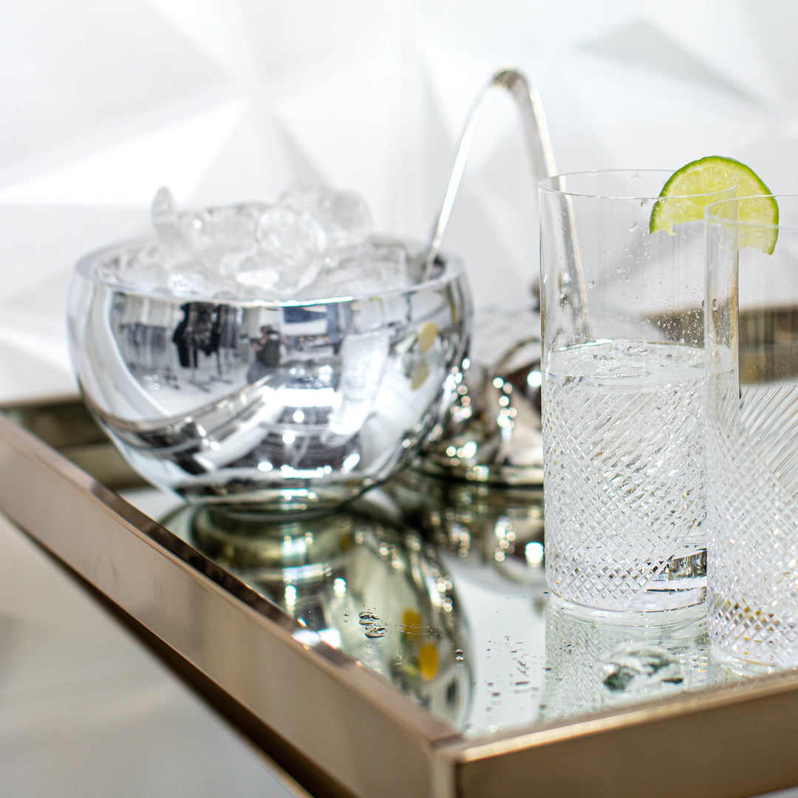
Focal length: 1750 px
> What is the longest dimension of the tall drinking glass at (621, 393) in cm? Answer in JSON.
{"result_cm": 15.6}
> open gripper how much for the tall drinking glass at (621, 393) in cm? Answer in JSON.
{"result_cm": 5.6}
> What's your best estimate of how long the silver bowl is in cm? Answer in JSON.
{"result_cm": 15.3}
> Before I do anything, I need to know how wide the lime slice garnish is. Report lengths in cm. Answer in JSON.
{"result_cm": 4.1}
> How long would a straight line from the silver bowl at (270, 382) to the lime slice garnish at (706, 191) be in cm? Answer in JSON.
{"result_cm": 18.8}
